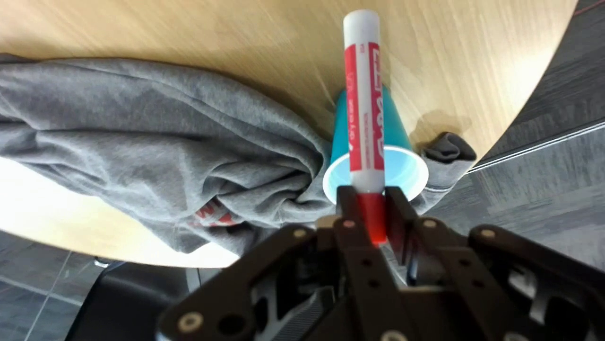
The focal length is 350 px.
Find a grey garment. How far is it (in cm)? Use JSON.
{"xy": [158, 138], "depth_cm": 38.5}
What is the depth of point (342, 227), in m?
0.126
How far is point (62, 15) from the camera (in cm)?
32.4
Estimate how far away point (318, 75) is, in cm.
36.7
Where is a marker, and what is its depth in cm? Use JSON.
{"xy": [362, 20], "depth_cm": 16.6}
